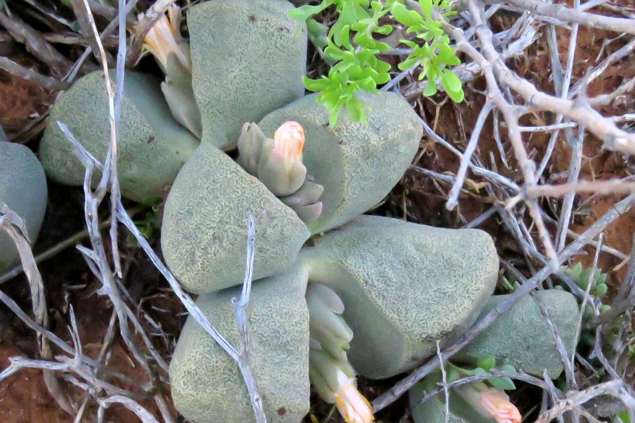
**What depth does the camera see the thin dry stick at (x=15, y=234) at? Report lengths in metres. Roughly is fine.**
Approx. 0.19 metres

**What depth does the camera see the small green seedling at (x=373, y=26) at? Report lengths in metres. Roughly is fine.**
Approx. 0.18 metres

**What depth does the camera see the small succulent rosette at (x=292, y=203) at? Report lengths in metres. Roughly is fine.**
Approx. 0.20 metres

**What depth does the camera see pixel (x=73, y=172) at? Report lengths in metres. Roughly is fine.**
Approx. 0.23 metres

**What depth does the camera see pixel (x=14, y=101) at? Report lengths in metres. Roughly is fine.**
Approx. 0.25 metres

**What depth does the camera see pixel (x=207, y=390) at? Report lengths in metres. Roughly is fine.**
Approx. 0.19 metres

